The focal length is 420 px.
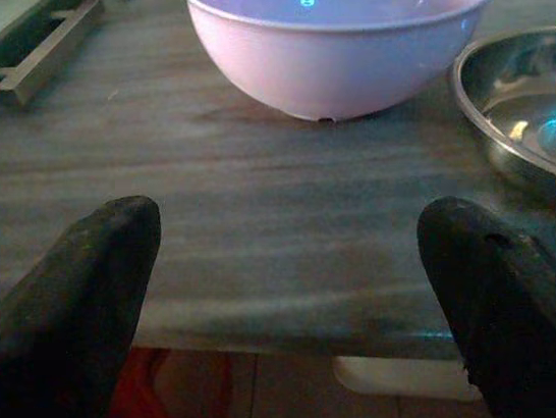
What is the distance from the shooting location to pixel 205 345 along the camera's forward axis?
13.6cm

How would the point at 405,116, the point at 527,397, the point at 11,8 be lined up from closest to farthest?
the point at 527,397
the point at 405,116
the point at 11,8

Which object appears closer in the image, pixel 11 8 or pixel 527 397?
pixel 527 397

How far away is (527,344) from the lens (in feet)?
0.210

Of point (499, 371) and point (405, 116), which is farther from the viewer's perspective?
point (405, 116)

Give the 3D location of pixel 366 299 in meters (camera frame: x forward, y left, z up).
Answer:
(0.142, -0.030, -0.031)

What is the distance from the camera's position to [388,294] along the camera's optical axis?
0.143 meters

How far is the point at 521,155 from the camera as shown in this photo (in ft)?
0.472

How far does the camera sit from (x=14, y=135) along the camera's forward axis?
0.681ft

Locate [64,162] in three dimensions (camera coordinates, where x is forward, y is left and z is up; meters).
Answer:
(0.192, 0.102, 0.022)

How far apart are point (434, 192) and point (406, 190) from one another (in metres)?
0.011

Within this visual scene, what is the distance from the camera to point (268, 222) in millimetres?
165

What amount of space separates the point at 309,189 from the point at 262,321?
0.208 feet

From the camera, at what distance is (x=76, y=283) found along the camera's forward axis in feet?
0.202

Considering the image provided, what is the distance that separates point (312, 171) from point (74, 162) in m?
0.112

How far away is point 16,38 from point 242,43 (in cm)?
19.1

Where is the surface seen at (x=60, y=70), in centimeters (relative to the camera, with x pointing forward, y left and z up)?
(25.2, 13.7, 8.7)

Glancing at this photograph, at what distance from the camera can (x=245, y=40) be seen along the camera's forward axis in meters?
0.154

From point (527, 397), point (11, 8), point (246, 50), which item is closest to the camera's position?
point (527, 397)

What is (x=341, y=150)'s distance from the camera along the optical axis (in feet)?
0.637

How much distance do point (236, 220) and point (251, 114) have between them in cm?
7.4

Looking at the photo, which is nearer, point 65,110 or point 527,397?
point 527,397

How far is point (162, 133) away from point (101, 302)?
0.152m
